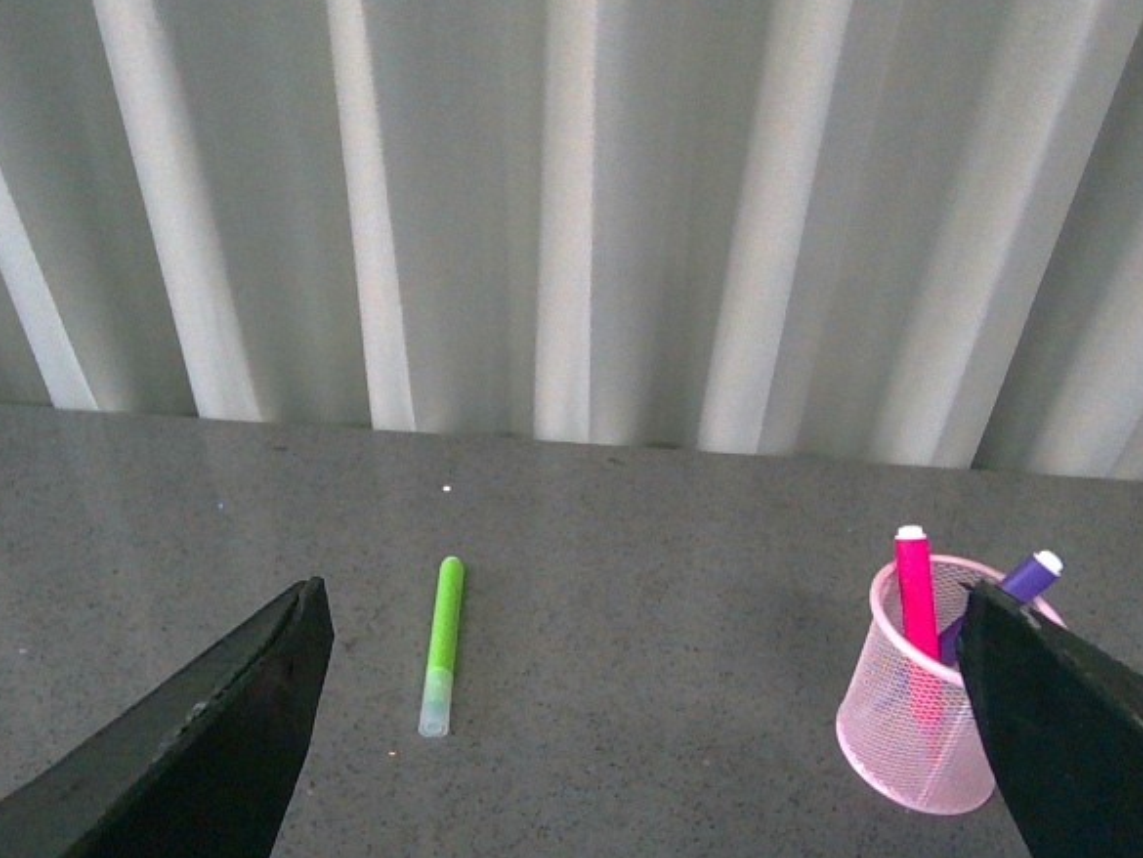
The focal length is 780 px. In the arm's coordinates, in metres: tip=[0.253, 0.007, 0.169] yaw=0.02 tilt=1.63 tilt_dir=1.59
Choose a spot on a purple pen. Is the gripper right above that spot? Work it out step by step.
Purple pen: at (1038, 573)
Going straight down, the gripper lands: below the picture
Offset right in the picture ≈ 0.211 m
Offset up in the picture ≈ 0.210 m
Picture right, in the arm's axes = (cos(yaw), sin(yaw)) = (cos(0.02), sin(0.02)) = (1.000, 0.020)
Picture up, in the arm's axes = (-sin(yaw), cos(yaw)) = (-0.020, 1.000)
Move = offset right * picture right + offset up * picture up = 0.211 * (1.000, 0.020) + 0.210 * (-0.020, 1.000) = (0.207, 0.214) m
Goal = tip + move = (0.253, 0.007) + (0.207, 0.214) = (0.460, 0.221) m
Length of the move = sqrt(0.207^2 + 0.214^2) = 0.298 m
Lined up (within 0.02 m)? 0.298 >= 0.02, so no
